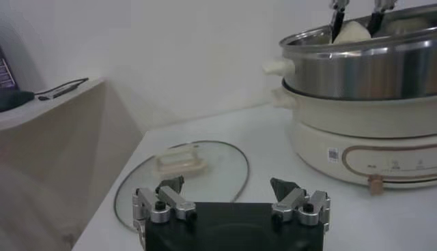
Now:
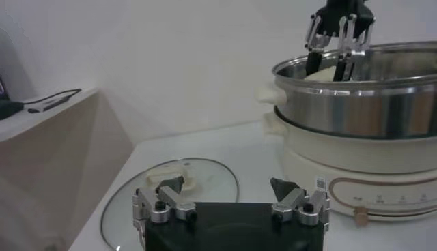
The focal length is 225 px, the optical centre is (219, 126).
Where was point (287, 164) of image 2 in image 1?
[298, 139]
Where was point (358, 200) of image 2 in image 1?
[372, 168]
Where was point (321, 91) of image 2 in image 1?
[331, 54]
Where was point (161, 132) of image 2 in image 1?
[169, 119]
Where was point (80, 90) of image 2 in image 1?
[88, 79]
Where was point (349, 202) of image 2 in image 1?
[363, 170]
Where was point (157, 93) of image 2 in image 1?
[163, 80]
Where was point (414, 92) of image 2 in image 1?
[431, 45]
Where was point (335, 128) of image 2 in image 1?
[346, 93]
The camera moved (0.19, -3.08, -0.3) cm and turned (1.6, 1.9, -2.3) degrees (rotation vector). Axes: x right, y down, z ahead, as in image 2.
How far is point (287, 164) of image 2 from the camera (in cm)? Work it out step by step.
Match in image 1: (298, 139)
Lens distortion: small
Without the rotation = (298, 139) rotated by (-1.6, -1.9, 2.3) degrees = (289, 148)
Shift in y = 148 - 164 = -16 px
Pixels from centre = 148 - 126 = 22 px
Depth = (focal length * move down - pixels from centre * move ahead) / shift = (225 * (-3.08) - 22 * (-0.3)) / (-16) = (-693 - (-6.6)) / (-16) = -686.4 / (-16) = 42.9 cm
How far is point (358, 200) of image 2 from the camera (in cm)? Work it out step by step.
Match in image 1: (372, 168)
Lens distortion: small
Without the rotation = (372, 168) rotated by (-1.6, -1.9, 2.3) degrees = (360, 179)
Shift in y = 179 - 200 = -21 px
Pixels from centre = 179 - 126 = 53 px
Depth = (focal length * move down - pixels from centre * move ahead) / shift = (225 * (-3.08) - 53 * (-0.3)) / (-21) = (-693 - (-15.9)) / (-21) = -677.1 / (-21) = 32.2 cm
